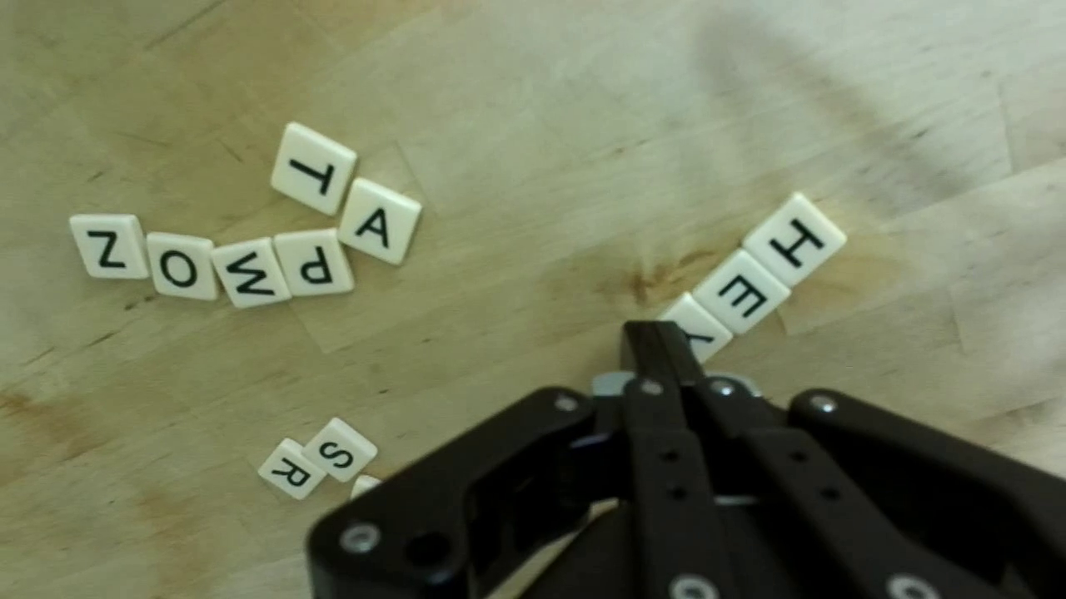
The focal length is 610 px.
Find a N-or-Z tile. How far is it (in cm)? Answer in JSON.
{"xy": [110, 248], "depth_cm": 17.6}
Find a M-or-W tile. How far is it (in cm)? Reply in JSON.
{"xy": [250, 272], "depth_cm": 17.4}
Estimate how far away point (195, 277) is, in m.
0.177
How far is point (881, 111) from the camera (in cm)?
14.3
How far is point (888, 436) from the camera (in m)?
0.109
